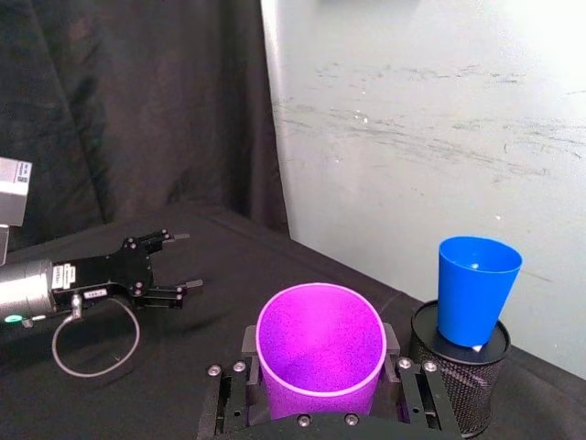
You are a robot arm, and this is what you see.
Check the photo: how much farther is the spot at x=381, y=144 than the purple cup @ x=320, y=346, in millimetres? Return JSON. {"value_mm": 639}
Depth reading at the blue cup @ x=473, y=289, in millimetres? Return JSON. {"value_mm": 279}
From the camera's point of view, how much farther is the spot at x=220, y=104 than the spot at x=46, y=268, in millimetres? Return JSON. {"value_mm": 510}
Report the depth value at the spot at x=262, y=51. Answer in millimetres. Return JSON. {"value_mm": 913}
distance the purple cup @ x=320, y=346 and the blue cup @ x=473, y=289
Answer in millimetres. Return JSON. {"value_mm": 168}
Give me the depth of the spot at x=528, y=21. Answer in millimetres. Return JSON. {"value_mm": 535}
From the spot at x=220, y=104, how far is the spot at x=46, y=268, in millimetres? Return JSON. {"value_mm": 615}
